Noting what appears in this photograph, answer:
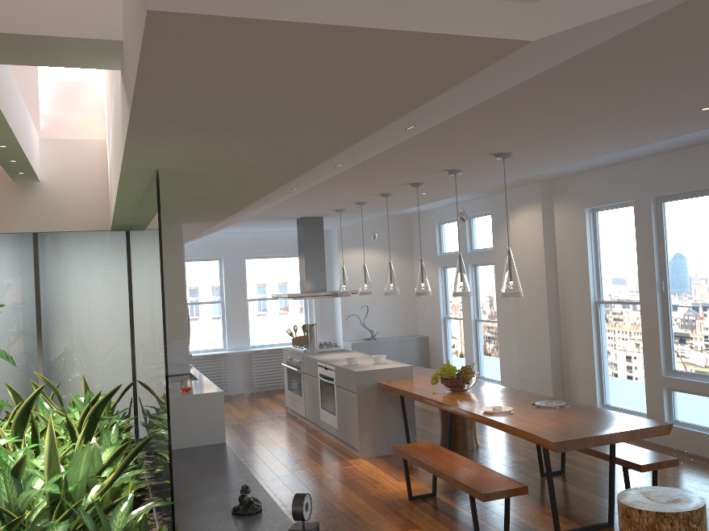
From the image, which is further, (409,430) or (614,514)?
(409,430)

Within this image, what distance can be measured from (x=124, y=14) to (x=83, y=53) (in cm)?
38

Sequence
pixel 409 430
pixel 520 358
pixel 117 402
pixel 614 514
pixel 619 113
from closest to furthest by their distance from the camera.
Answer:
pixel 619 113 < pixel 614 514 < pixel 117 402 < pixel 409 430 < pixel 520 358

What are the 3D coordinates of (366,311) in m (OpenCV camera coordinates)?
(0.20, 0.74, 11.51)

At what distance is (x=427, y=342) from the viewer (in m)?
11.4

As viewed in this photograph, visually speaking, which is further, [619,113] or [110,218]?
[110,218]

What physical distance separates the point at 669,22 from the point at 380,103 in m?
1.03

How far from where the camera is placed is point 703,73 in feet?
9.94

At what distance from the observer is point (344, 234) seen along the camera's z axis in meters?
11.4

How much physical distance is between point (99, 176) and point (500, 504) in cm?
440

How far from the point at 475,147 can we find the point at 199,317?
7570 millimetres

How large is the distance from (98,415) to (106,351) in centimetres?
172

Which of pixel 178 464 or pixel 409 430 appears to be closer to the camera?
pixel 178 464

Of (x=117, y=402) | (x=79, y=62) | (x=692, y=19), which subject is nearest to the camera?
(x=692, y=19)

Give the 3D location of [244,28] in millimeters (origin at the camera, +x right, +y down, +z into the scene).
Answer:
(-232, -502, 1517)

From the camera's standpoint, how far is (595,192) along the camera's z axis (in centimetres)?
738

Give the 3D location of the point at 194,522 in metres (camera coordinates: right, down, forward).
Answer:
(-0.92, 1.48, 4.16)

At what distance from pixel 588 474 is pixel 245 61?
5.16 m

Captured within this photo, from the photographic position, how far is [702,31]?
2.46m

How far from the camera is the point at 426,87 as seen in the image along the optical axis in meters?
2.06

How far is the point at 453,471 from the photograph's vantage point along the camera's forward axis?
4.81 meters

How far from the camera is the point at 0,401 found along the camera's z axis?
532cm

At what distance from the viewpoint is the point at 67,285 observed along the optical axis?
6445 mm
